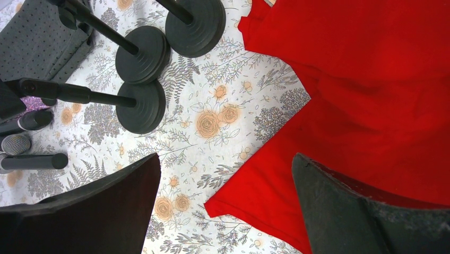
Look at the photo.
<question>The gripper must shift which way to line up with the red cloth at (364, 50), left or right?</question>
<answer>My answer: right.</answer>
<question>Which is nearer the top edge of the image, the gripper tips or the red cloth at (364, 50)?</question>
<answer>The red cloth at (364, 50) is closer to the top edge than the gripper tips.</answer>
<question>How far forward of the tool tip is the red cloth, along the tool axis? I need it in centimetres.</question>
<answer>11.0 centimeters ahead.</answer>
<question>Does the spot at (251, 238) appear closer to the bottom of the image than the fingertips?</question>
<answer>Yes.</answer>
